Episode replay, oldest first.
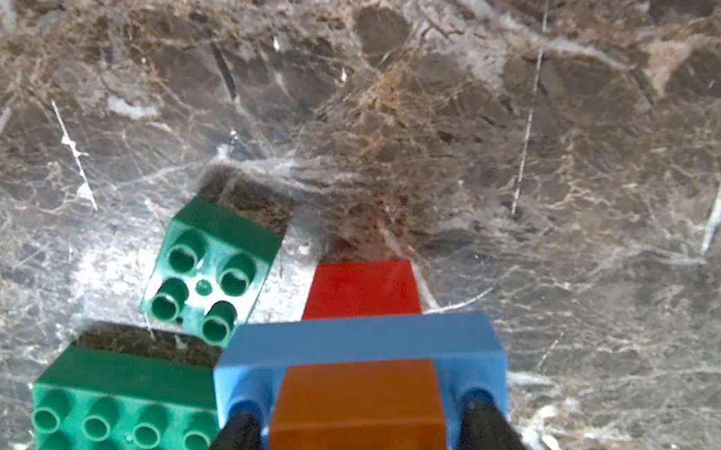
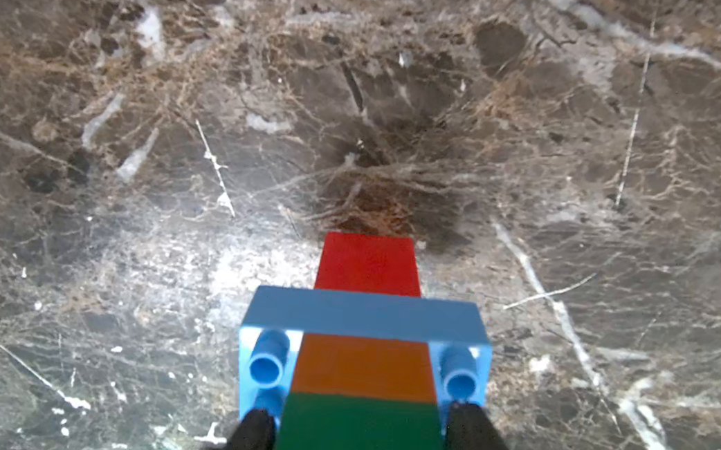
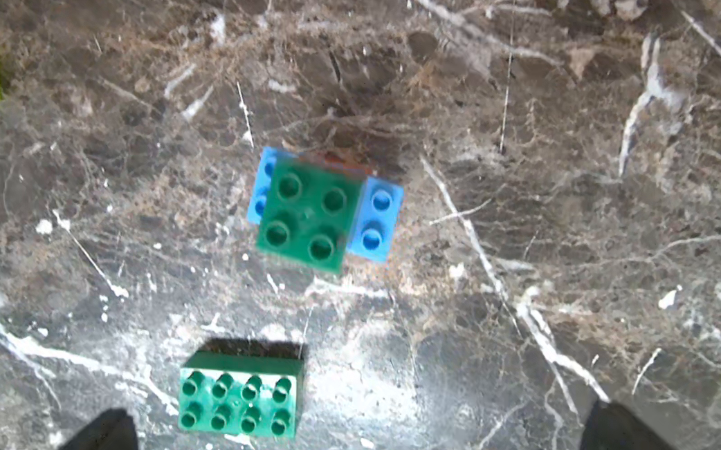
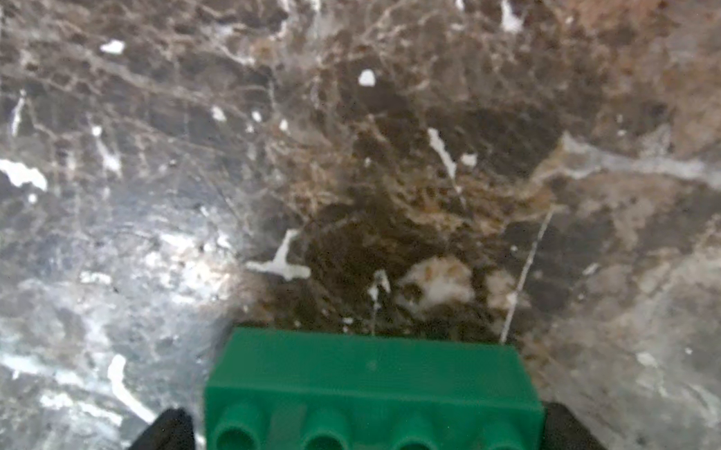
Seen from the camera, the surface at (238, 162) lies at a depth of 10 centimeters.
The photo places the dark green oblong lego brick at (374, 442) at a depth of 9 centimeters.
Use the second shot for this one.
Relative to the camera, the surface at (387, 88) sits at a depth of 15 centimeters.
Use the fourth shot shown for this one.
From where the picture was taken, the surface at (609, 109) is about 9 centimeters away.
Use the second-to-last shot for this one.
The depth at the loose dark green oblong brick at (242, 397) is 26 centimeters.
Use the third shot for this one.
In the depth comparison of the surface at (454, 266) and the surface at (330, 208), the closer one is the surface at (330, 208).
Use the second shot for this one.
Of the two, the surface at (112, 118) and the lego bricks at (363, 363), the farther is the surface at (112, 118).
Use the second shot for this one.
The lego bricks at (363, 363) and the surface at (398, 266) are 5 centimeters apart.
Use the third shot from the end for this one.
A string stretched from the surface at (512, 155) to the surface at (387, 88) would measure 5 centimeters.
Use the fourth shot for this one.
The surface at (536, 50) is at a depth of 9 centimeters.
